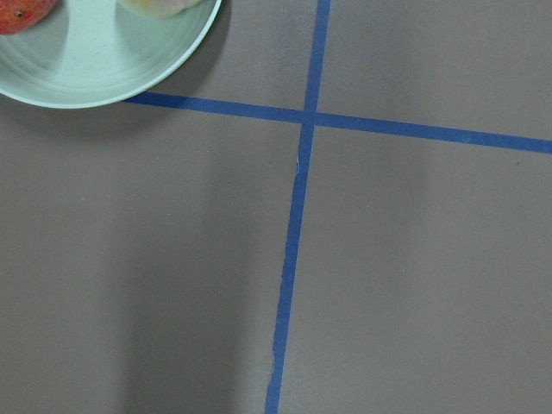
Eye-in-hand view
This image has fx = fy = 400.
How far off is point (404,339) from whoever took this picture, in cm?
Estimated at 30.7 centimetres.
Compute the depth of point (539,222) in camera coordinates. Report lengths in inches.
Approximately 12.1 inches.
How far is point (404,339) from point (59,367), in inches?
Estimated: 10.5 inches.
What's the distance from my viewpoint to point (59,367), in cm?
That's 30.7 centimetres.
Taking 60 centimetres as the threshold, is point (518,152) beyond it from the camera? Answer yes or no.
no
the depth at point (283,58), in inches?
That's 12.3 inches.
